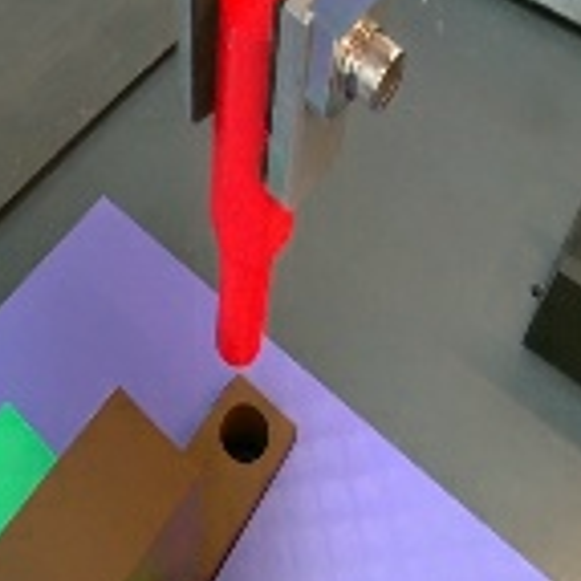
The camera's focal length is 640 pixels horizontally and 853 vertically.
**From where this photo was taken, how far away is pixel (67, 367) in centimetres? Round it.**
26

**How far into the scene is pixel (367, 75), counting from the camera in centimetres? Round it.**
11

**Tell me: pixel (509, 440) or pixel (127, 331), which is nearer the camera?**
pixel (127, 331)

